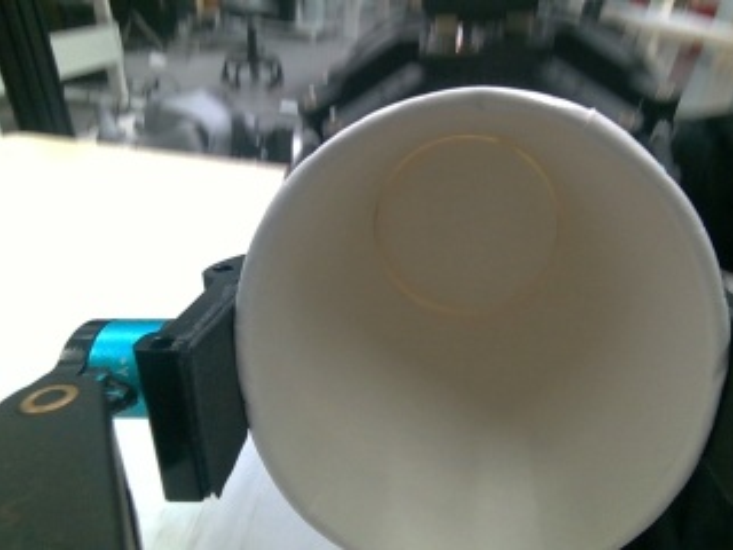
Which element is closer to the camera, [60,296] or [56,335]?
[56,335]

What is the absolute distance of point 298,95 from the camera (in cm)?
299.4

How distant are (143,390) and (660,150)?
0.159m

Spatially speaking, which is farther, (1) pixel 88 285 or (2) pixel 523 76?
(1) pixel 88 285

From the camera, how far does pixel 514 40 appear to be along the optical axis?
0.544 ft

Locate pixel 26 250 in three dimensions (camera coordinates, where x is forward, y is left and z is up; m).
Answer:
(0.396, 0.255, 0.018)

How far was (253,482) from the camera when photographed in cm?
24.5

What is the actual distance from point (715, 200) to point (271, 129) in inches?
70.40

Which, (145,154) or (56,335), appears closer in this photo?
(56,335)

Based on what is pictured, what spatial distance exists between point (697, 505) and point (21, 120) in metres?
1.431

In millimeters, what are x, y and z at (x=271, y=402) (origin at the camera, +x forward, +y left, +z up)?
(75, 14, -19)

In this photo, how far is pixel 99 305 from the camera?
348 mm

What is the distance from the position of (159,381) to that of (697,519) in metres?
0.351

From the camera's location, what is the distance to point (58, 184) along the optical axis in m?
0.496

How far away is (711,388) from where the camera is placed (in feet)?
0.200

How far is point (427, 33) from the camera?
17.6cm

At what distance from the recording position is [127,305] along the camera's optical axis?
0.350 m

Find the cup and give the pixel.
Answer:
(479, 310)
